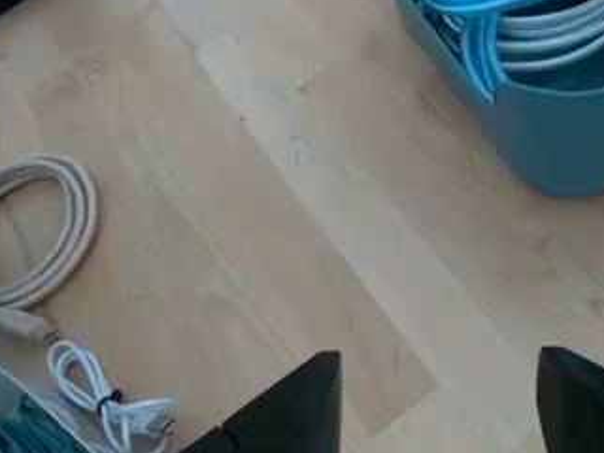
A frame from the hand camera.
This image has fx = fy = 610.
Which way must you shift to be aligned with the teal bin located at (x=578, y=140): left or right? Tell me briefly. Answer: Confirmed: right.
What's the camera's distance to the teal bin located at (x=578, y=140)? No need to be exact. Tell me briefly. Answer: Close to 31 cm.
